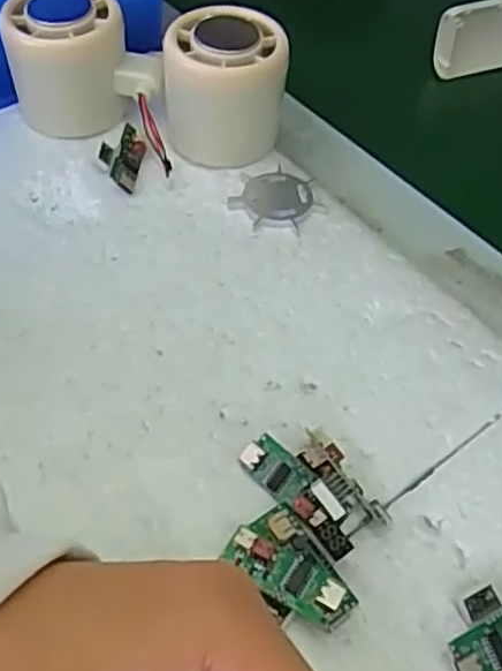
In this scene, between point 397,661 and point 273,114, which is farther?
point 273,114

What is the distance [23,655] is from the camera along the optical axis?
0.161 metres

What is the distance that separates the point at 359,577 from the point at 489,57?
1.054 feet

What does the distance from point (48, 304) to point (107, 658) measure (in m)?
0.165

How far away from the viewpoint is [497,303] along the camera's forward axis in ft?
1.067

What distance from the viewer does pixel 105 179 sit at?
1.102 feet

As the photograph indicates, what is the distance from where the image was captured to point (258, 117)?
326 millimetres

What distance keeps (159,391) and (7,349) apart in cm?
6.2

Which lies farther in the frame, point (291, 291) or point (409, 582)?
point (291, 291)

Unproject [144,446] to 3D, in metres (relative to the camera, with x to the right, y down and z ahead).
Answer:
(-0.038, 0.039, 0.265)

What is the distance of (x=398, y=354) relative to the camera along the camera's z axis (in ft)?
0.954

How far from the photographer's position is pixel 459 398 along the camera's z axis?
280 mm

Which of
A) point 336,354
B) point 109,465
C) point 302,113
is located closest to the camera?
point 109,465

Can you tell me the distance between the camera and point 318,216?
0.330 m

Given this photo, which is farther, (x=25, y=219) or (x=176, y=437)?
(x=25, y=219)

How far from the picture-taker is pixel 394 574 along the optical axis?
0.801 feet

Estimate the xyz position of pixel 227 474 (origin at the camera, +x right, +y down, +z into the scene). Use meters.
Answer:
(-0.008, 0.048, 0.259)

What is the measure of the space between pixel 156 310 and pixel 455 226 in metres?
0.148

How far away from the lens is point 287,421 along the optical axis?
10.72 inches

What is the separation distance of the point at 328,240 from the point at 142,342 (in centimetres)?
9.5

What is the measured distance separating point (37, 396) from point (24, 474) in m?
0.030

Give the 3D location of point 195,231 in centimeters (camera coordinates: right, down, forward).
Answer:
(-2.5, -4.7, 32.5)

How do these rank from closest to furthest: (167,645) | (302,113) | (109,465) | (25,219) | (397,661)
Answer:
1. (167,645)
2. (397,661)
3. (109,465)
4. (25,219)
5. (302,113)
